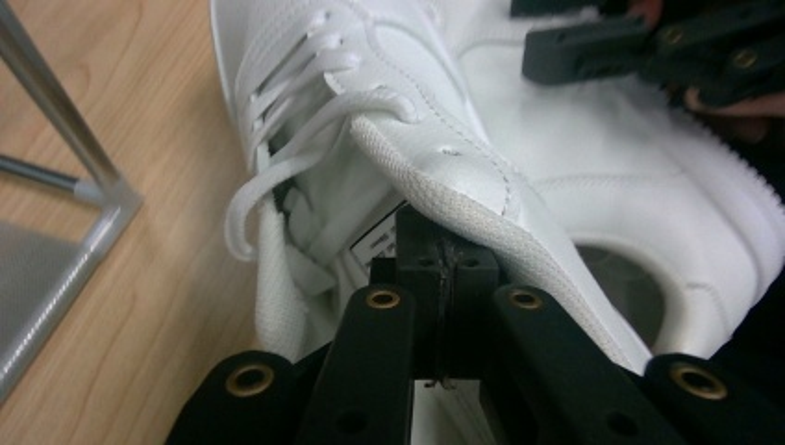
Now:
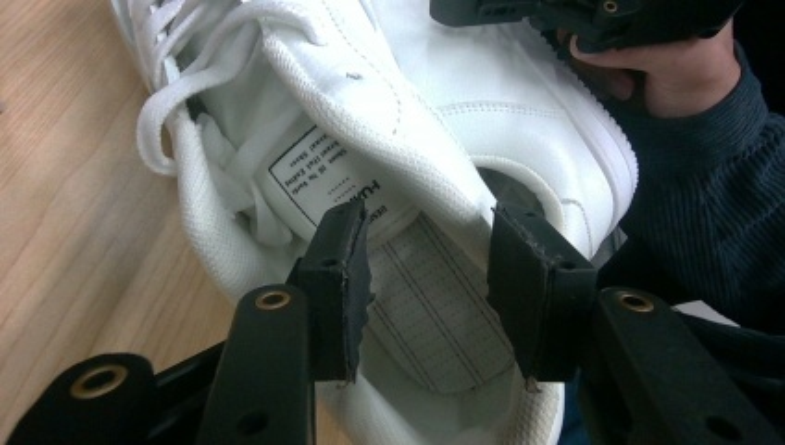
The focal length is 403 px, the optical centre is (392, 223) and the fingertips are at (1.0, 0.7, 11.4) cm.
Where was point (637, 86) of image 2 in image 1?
[773, 127]
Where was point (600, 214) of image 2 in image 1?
[739, 293]
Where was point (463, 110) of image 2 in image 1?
[564, 185]
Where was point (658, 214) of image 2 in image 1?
out of view
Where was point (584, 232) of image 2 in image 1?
[717, 321]
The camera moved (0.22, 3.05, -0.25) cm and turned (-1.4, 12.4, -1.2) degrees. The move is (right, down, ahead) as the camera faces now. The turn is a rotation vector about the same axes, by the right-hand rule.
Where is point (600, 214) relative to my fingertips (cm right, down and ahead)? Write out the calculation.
In image 1: (739, 293)
Lens distortion: small
With the camera's turn undone = (739, 293) rotated by (1.4, -12.4, 1.2) degrees = (607, 279)
Parallax in y = 279 - 214 = 65 px
Pixels from centre = 279 - 223 = 56 px
Depth = (focal length * move down - pixels from centre * move ahead) / parallax = (403 * 3.05 - 56 * (-0.25)) / 65 = (1229.15 - (-14)) / 65 = 1243.15 / 65 = 19.1 cm
Right of the camera = (x - centre x) * depth / focal length = (600 - 392) * 19.1 / 403 = 9.9 cm
Down from the camera = (y - centre y) * depth / focal length = (214 - 223) * 19.1 / 403 = -0.4 cm
From the fingertips = (right, down, depth) - fingertips = (9.9, -0.4, 19.1) - (1.0, 0.7, 11.4) = (8.9, -1.1, 7.7) cm
If I closed now, would that point be between the fingertips? no
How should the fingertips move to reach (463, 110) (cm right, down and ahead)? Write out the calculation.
In image 1: (564, 185)
Lens distortion: small
With the camera's turn undone = (564, 185) rotated by (1.4, -12.4, 1.2) degrees = (469, 180)
Parallax in y = 180 - 110 = 70 px
Pixels from centre = 180 - 223 = -43 px
Depth = (focal length * move down - pixels from centre * move ahead) / parallax = (403 * 3.05 - (-43) * (-0.25)) / 70 = (1229.15 - 10.75) / 70 = 1218.4 / 70 = 17.4 cm
Right of the camera = (x - centre x) * depth / focal length = (463 - 392) * 17.4 / 403 = 3.1 cm
Down from the camera = (y - centre y) * depth / focal length = (110 - 223) * 17.4 / 403 = -4.9 cm
From the fingertips = (right, down, depth) - fingertips = (3.1, -4.9, 17.4) - (1.0, 0.7, 11.4) = (2.1, -5.6, 6.0) cm
If I closed now, would that point be between the fingertips? no
